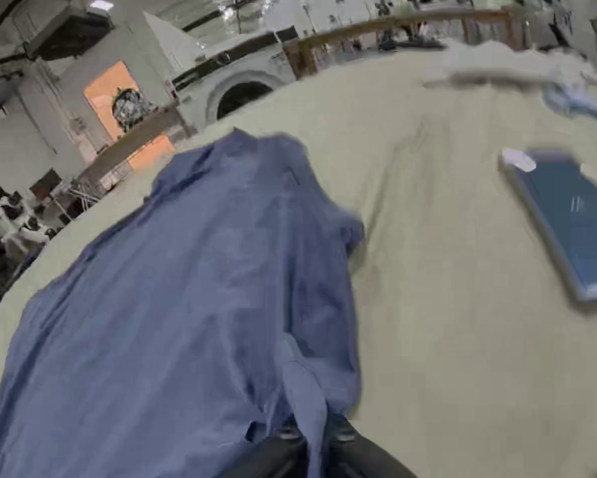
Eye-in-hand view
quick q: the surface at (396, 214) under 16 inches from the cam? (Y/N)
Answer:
Y
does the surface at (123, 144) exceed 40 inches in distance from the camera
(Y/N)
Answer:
Y
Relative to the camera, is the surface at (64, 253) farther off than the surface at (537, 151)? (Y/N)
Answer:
Y
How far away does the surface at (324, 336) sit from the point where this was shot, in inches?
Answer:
5.6
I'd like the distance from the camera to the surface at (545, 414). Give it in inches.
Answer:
3.1
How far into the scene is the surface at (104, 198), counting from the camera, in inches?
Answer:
37.5
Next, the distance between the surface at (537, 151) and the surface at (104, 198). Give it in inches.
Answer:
48.4
